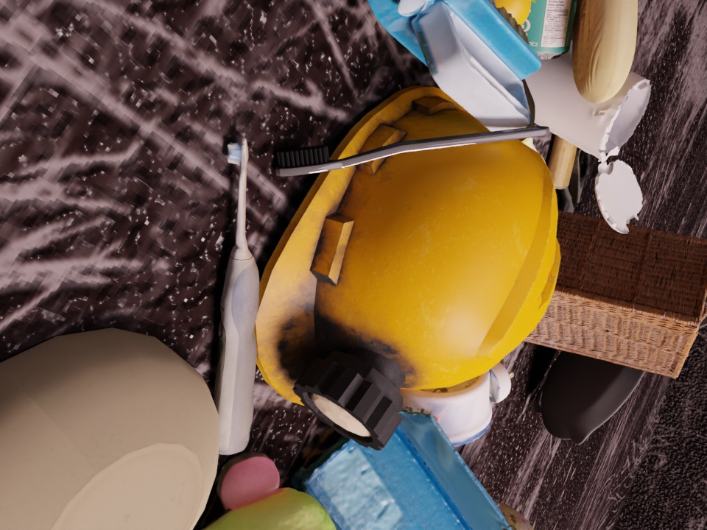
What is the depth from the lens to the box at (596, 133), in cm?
60.3
